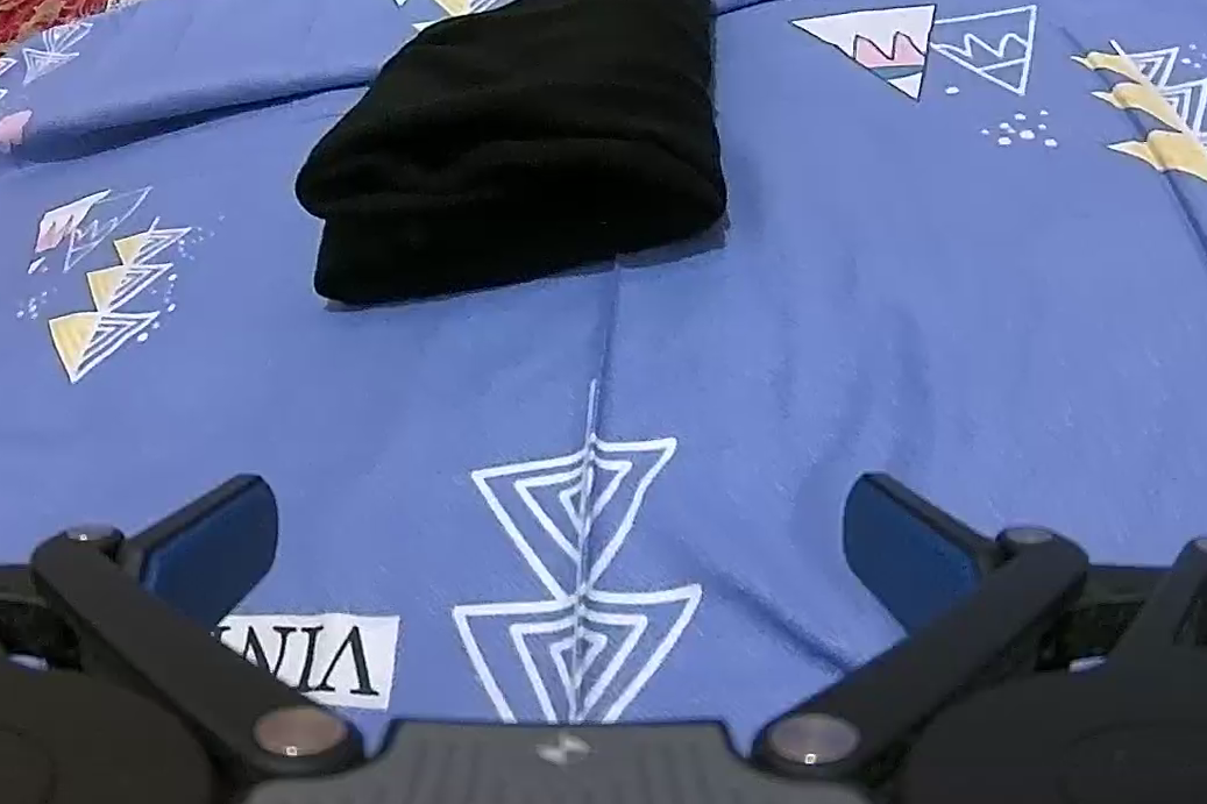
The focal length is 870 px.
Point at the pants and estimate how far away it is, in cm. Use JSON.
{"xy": [525, 122], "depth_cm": 36.2}
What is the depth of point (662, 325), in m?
0.351
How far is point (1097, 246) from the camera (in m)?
0.301
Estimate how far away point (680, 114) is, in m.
0.371
